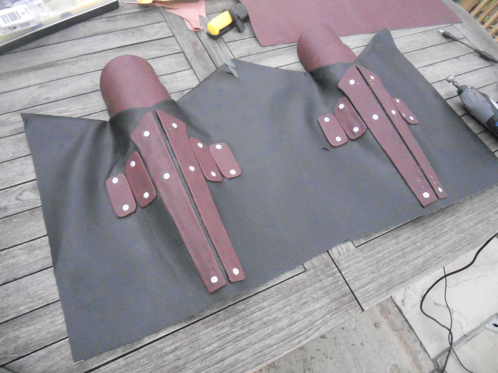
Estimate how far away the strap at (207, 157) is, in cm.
67.6
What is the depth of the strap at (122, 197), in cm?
63.6
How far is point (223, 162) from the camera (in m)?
0.691
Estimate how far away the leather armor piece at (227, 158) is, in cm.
69.4
